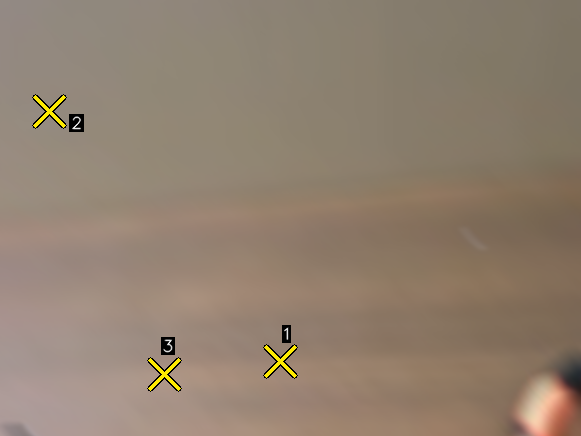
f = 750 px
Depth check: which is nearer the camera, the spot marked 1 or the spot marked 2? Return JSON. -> {"value": "spot marked 1"}
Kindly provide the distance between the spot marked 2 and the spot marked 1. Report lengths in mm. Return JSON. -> {"value_mm": 373}
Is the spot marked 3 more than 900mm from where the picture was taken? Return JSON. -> {"value": false}
